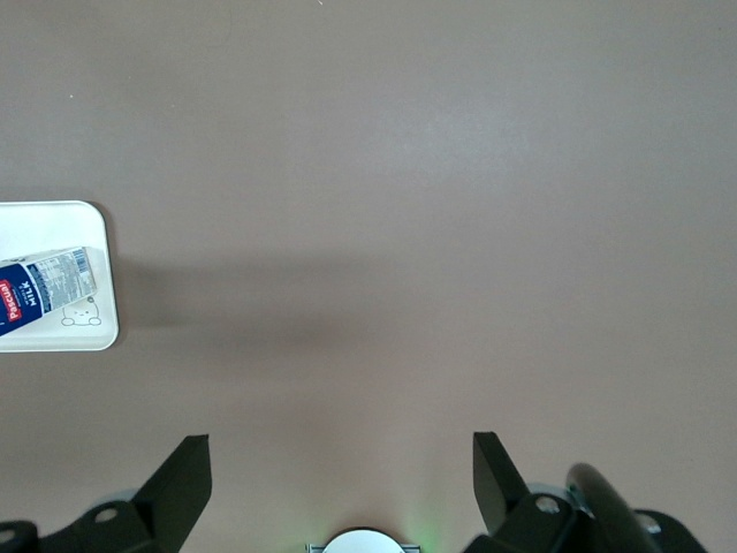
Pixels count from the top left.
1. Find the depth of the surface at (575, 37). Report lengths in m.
about 0.572 meters
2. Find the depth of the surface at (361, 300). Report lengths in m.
about 0.647 meters
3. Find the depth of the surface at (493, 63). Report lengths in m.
about 0.581 meters
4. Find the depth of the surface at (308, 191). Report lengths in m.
about 0.618 meters
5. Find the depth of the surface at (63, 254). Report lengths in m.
about 0.595 meters
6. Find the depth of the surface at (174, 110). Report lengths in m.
about 0.601 meters
